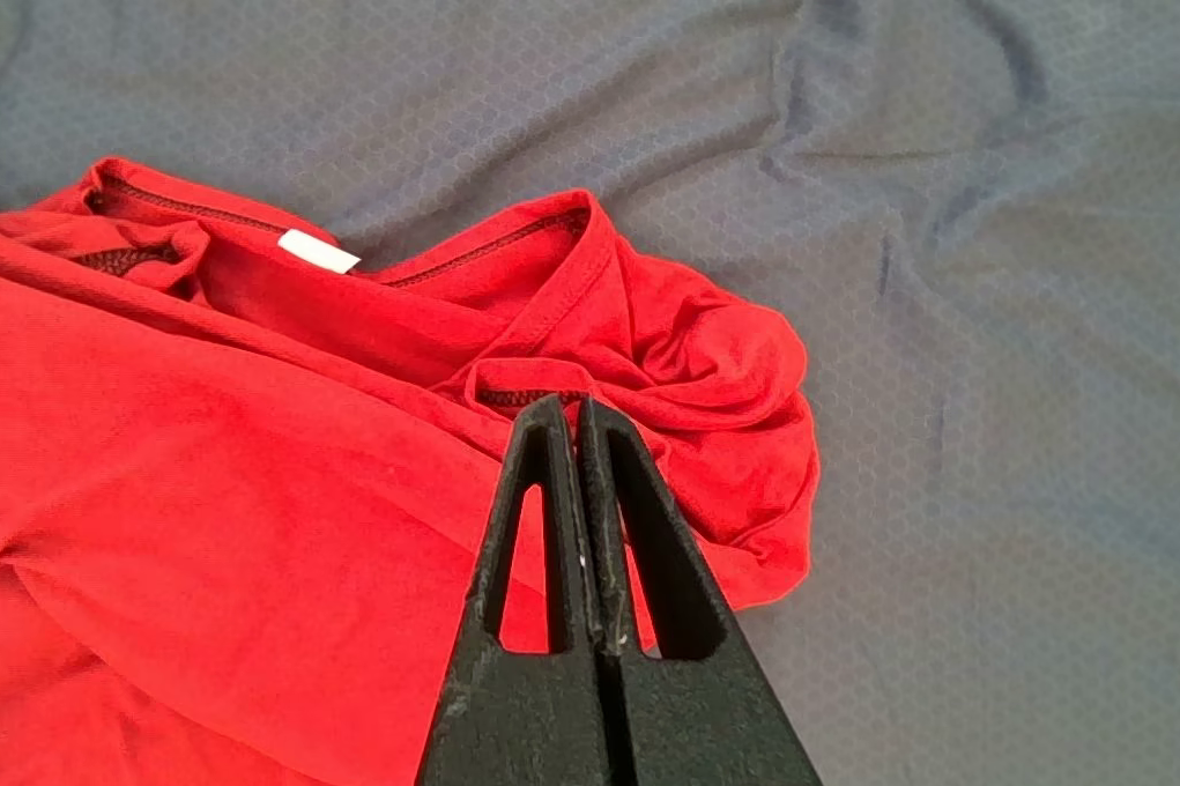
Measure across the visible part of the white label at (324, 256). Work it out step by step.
Physical size ≈ 3.0 cm
Endpoints: (281, 236), (351, 268)
Size in pixels = √((351 - 281)² + (268 - 236)²) = 77 px
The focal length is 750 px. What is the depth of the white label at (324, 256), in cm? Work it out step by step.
Distance = focal length × physical size / size in pixels = 750 × 3.0 / 77 = 29.2 cm
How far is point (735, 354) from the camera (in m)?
0.289
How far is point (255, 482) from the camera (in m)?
0.280
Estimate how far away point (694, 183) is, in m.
0.336
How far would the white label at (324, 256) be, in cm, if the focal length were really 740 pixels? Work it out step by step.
Distance = focal length × physical size / size in pixels = 740 × 3.0 / 77 = 28.8 cm
